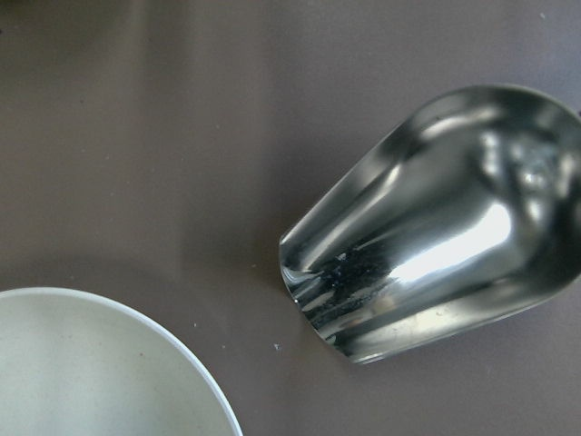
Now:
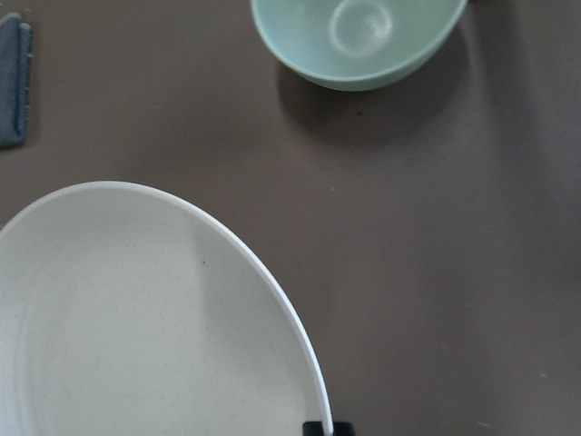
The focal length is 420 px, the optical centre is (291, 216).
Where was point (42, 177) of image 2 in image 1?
out of view
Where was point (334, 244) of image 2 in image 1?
out of view
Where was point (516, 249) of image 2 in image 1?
[138, 217]
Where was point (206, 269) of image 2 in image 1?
out of view
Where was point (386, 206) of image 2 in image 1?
[8, 150]
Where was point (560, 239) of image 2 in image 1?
[183, 211]
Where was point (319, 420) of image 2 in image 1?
out of view
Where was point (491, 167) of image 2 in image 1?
[129, 120]
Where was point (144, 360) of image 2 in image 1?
out of view
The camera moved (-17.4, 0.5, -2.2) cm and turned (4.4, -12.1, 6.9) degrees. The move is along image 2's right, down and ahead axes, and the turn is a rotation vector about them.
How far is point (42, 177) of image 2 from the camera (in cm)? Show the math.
Same point in image 1: out of view, so can't triangulate
Depth ≈ 37.5 cm
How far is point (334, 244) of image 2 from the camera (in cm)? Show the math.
Same point in image 1: out of view, so can't triangulate
Depth ≈ 29.5 cm
